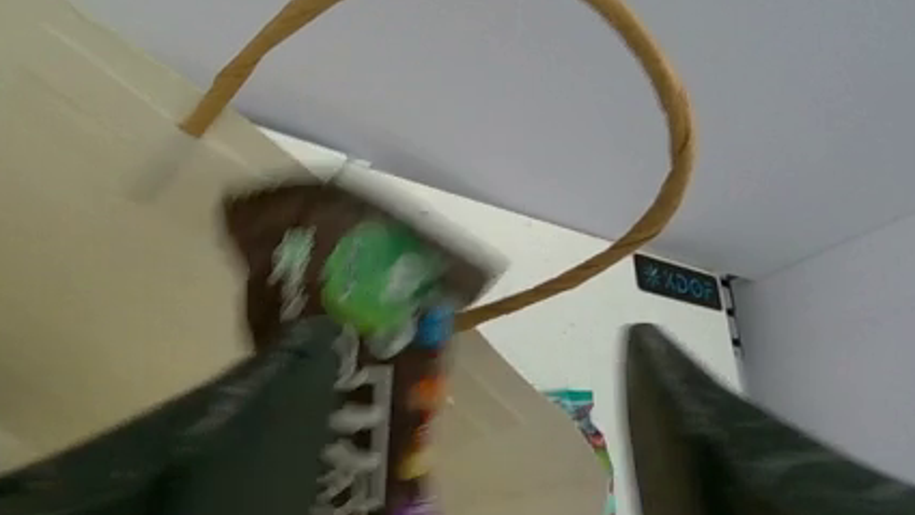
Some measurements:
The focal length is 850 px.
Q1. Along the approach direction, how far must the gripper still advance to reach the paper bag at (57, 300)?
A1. 0.076 m

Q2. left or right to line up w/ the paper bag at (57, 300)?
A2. left

